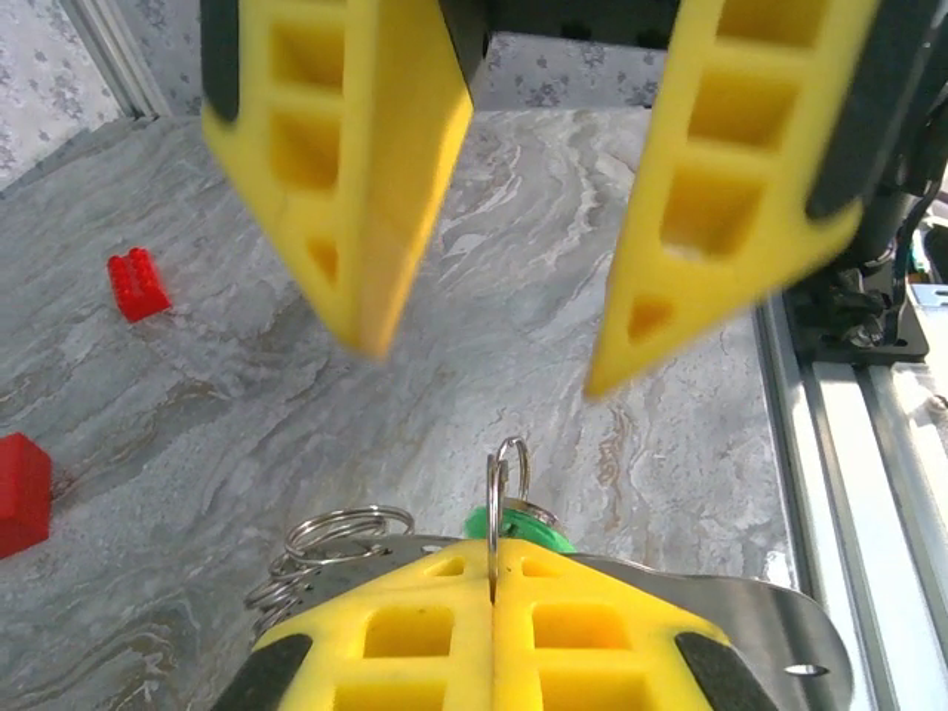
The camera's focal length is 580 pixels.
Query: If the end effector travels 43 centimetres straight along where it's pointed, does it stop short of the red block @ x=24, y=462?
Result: no
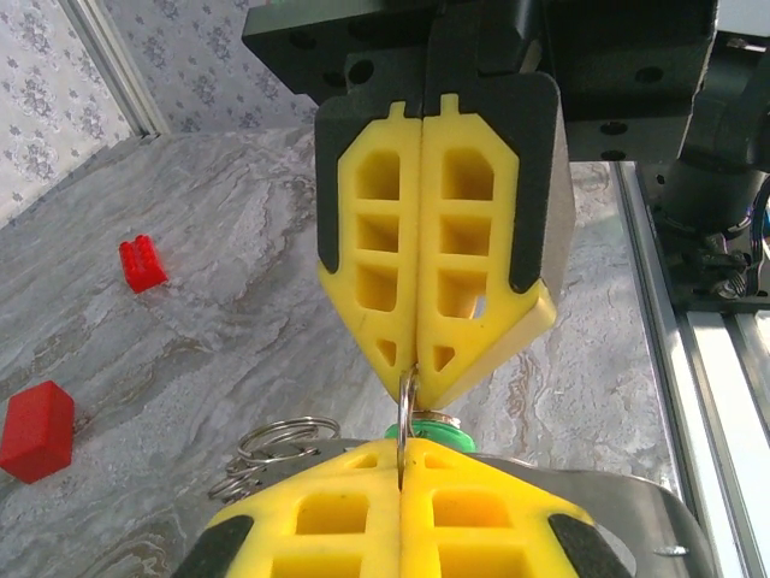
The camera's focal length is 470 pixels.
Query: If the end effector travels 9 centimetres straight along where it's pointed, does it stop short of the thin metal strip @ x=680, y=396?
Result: yes
